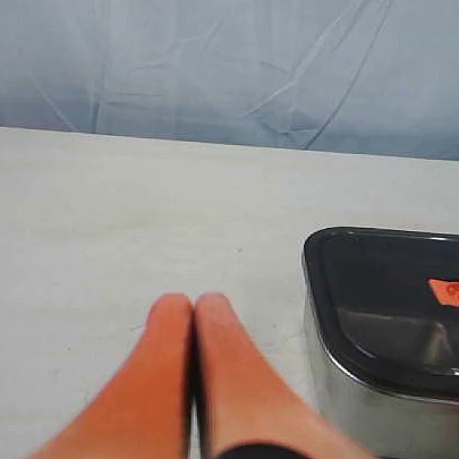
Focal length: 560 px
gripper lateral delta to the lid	Right by 0.13 meters.
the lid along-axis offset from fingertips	0.17 meters.
